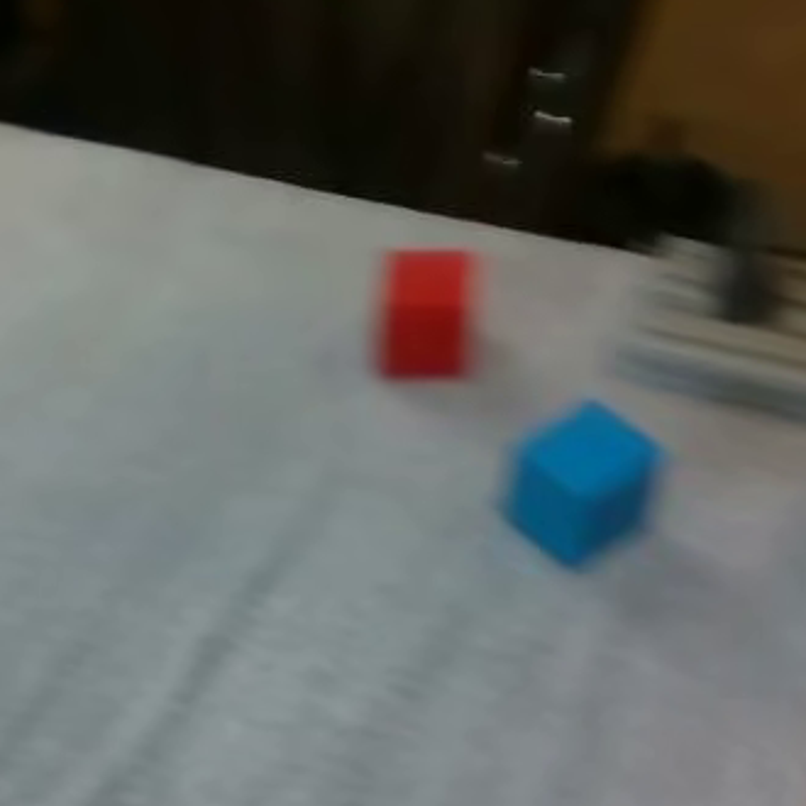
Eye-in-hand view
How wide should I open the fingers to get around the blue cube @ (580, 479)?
Around 4.9 cm

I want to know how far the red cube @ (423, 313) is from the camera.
Around 53.4 cm

